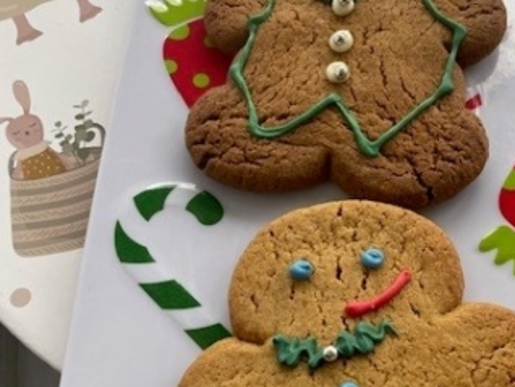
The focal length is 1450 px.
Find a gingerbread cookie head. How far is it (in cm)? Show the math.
Pixel: (342, 272)
Opposite edges: (230, 289), (457, 258)
Size in pixels = sqrt((457 - 230)^2 + (289 - 258)^2) = 229 px
True size: about 5.3 cm
Distance from the camera = focal length * true size / size in pixels = 1450 * 5.3 / 229 = 33.6 cm
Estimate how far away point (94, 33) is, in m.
0.407
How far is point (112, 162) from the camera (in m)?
0.366
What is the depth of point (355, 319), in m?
0.332
